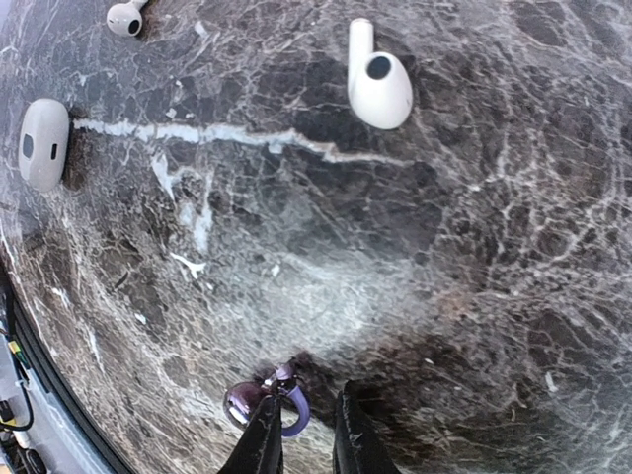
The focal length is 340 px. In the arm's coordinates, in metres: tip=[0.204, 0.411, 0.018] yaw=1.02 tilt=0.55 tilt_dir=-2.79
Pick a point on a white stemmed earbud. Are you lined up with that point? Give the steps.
White stemmed earbud: pixel (375, 83)
Going straight down, the gripper lands at: (316, 400)
Offset right in the picture: about 0.022 m
Offset up in the picture: about 0.085 m
Picture right, in the arm's axes = (cos(yaw), sin(yaw)) = (cos(1.02), sin(1.02)) = (0.523, 0.852)
Picture up, in the arm's axes = (-sin(yaw), cos(yaw)) = (-0.852, 0.523)
Move = offset right * picture right + offset up * picture up = 0.022 * (0.523, 0.852) + 0.085 * (-0.852, 0.523) = (-0.061, 0.063) m
New position = tip + move = (0.204, 0.411) + (-0.061, 0.063) = (0.143, 0.474) m
Length of the move = sqrt((-0.061)^2 + 0.063^2) = 0.088 m
Lined up (within 0.02 m)? 0.088 >= 0.02, so no
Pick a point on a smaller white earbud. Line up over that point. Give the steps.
Smaller white earbud: pixel (124, 16)
Going straight down, the gripper lands at: (316, 400)
Offset right in the picture: about -0.083 m
Offset up in the picture: about 0.144 m
Picture right, in the arm's axes = (cos(yaw), sin(yaw)) = (cos(1.02), sin(1.02)) = (0.523, 0.852)
Picture up, in the arm's axes = (-sin(yaw), cos(yaw)) = (-0.852, 0.523)
Move = offset right * picture right + offset up * picture up = -0.083 * (0.523, 0.852) + 0.144 * (-0.852, 0.523) = (-0.166, 0.005) m
New position = tip + move = (0.204, 0.411) + (-0.166, 0.005) = (0.038, 0.416) m
Length of the move = sqrt((-0.166)^2 + 0.005^2) = 0.166 m
Already lined up (within 0.02 m)? 0.166 >= 0.02, so no
